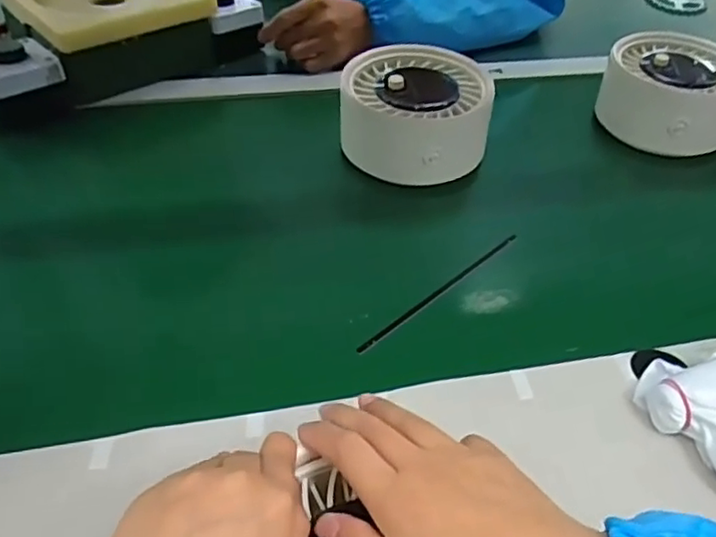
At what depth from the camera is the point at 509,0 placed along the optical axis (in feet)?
2.487

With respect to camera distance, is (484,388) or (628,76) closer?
(484,388)

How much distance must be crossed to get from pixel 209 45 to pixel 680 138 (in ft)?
1.688

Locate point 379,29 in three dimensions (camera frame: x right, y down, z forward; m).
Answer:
(0.026, -0.282, 0.738)

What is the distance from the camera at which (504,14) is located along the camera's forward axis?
0.761 m

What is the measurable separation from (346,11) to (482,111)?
244 millimetres

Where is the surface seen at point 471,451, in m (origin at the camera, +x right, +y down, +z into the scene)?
(0.050, 0.080, 0.271)

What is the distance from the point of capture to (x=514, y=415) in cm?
40.2

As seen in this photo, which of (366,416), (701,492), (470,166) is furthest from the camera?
(470,166)

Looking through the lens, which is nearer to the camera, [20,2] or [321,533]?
[321,533]

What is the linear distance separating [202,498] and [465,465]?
0.105m

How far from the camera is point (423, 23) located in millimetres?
735

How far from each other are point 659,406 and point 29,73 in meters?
0.611

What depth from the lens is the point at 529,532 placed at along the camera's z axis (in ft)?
0.742

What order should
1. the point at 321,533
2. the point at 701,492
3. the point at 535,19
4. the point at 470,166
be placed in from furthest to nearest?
the point at 535,19
the point at 470,166
the point at 701,492
the point at 321,533

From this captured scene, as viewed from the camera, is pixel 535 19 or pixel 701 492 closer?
pixel 701 492

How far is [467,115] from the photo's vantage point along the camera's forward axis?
556 millimetres

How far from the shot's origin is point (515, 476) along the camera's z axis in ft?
0.834

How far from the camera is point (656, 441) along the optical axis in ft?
1.251

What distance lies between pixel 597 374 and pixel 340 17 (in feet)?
1.622

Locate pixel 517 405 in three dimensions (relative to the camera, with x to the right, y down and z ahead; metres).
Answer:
(0.105, 0.090, 0.405)

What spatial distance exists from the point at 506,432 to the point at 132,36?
540mm

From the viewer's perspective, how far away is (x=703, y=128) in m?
0.604
